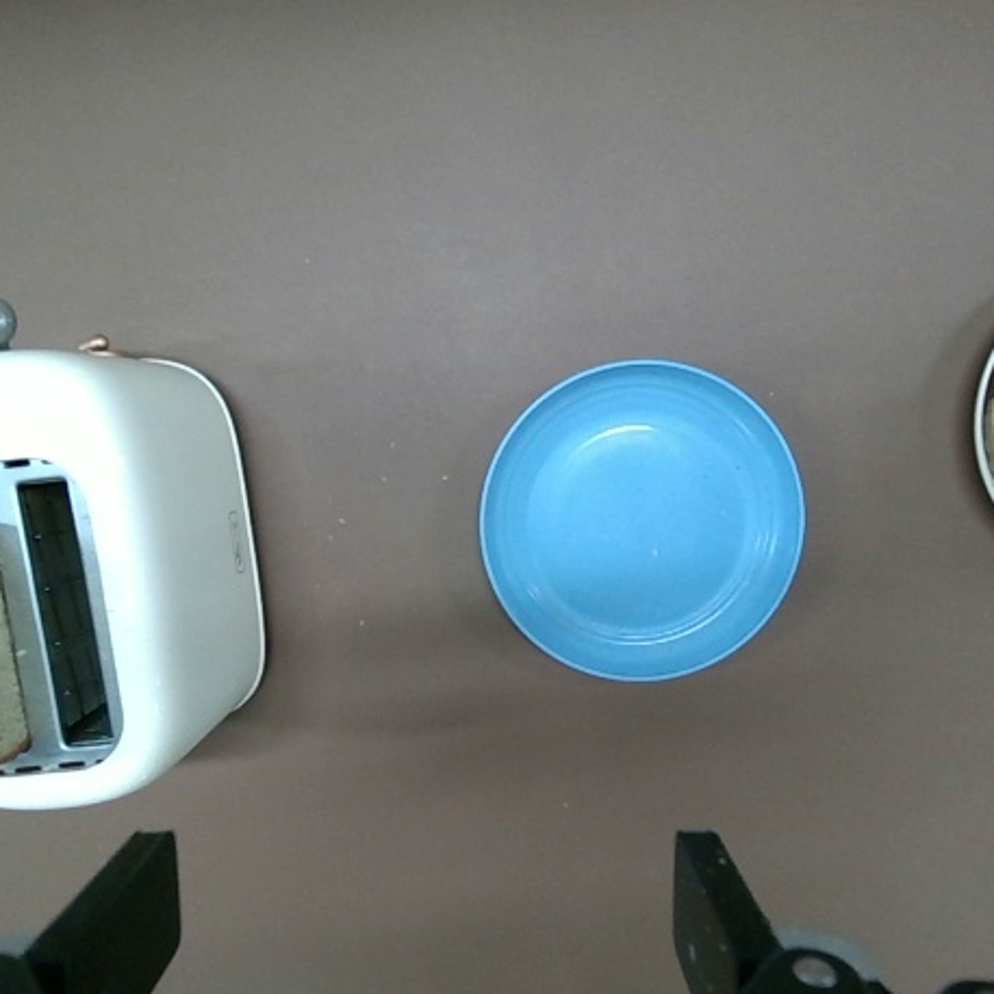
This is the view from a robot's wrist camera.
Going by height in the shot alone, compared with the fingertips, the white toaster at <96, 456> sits higher.
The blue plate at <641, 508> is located 39.4 centimeters from the end effector's fingertips.
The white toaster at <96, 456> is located 29.5 centimeters from the end effector's fingertips.
